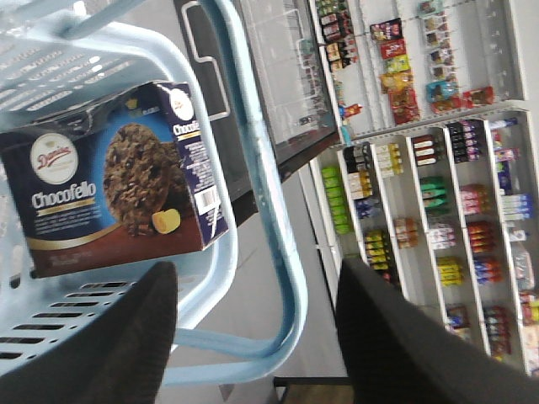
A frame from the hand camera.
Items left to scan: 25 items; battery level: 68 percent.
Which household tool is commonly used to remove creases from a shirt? A clothes iron
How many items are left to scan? There are 25 items left to scan.
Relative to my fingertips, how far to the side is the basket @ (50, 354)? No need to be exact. Left 37 millimeters.
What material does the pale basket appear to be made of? Plastic
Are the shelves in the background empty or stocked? The shelves are stocked with packaged goods.
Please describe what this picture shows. The picture shows a dark Chocofello box inside a pale blue plastic basket, with white shelves of colourful packaged goods in the background and two dark gripper fingers at the edge of the view.
